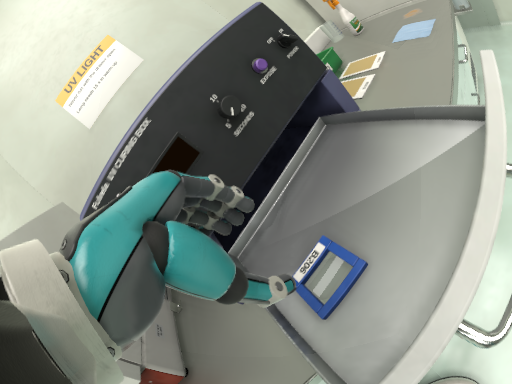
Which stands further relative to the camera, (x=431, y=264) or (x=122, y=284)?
(x=431, y=264)

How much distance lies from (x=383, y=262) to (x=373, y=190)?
0.09 m

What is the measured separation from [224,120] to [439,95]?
1.197 feet

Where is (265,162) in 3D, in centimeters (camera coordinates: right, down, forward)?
(2.4, -7.6, 53.7)

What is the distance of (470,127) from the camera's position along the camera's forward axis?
0.453 feet

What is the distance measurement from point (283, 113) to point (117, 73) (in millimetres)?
791

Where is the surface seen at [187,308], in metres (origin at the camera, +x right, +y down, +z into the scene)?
(-0.179, 0.304, 0.472)

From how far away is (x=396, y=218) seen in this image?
0.582ft

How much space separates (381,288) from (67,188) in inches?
40.27

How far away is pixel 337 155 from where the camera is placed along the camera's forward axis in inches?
12.00

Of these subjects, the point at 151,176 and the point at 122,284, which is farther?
the point at 151,176

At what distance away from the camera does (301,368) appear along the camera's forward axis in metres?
0.19

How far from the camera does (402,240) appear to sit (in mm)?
160

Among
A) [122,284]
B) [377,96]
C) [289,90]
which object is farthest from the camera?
[377,96]

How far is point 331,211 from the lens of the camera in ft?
0.83

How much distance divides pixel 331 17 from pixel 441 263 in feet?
4.32

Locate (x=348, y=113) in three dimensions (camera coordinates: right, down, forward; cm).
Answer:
(15.1, -12.8, 30.5)

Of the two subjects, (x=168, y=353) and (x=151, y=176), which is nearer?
(x=151, y=176)

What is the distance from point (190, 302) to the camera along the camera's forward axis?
1.571 ft

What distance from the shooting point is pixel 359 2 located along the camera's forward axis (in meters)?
0.66

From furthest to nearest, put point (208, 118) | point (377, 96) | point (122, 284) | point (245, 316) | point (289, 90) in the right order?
1. point (377, 96)
2. point (245, 316)
3. point (289, 90)
4. point (208, 118)
5. point (122, 284)

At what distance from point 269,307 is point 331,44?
3.806 ft

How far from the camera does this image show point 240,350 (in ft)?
0.90
